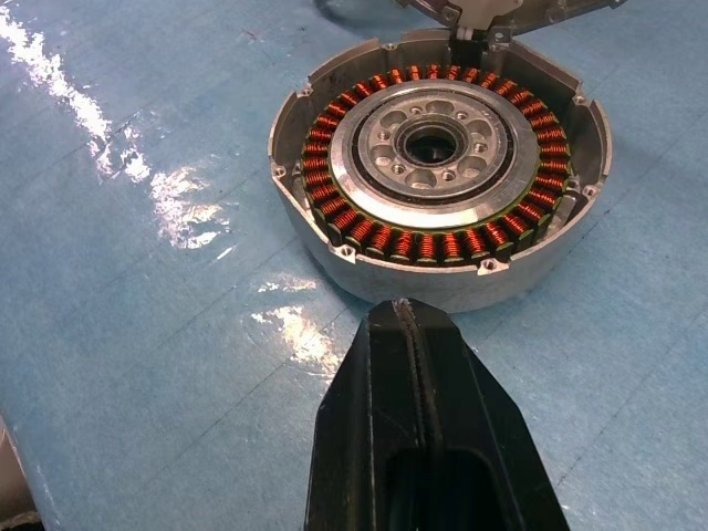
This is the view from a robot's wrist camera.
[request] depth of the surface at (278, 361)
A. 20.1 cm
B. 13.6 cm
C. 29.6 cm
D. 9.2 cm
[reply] B. 13.6 cm
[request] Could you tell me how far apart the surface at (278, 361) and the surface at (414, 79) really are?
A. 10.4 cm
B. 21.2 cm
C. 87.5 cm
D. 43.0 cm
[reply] A. 10.4 cm
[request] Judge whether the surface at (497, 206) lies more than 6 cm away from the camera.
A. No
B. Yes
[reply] B. Yes
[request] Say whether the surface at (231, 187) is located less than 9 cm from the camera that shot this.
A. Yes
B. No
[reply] B. No
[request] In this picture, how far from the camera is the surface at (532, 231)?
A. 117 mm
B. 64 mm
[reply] A. 117 mm
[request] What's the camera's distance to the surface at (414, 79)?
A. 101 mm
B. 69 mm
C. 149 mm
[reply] C. 149 mm
